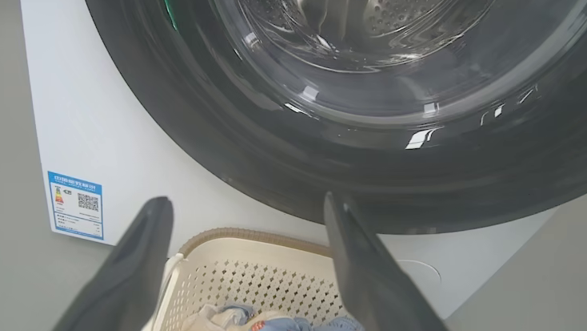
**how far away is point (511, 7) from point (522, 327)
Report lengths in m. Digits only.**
0.569

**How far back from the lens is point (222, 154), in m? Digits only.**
0.394

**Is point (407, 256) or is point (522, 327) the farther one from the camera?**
point (522, 327)

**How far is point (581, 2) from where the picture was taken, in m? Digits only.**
0.322

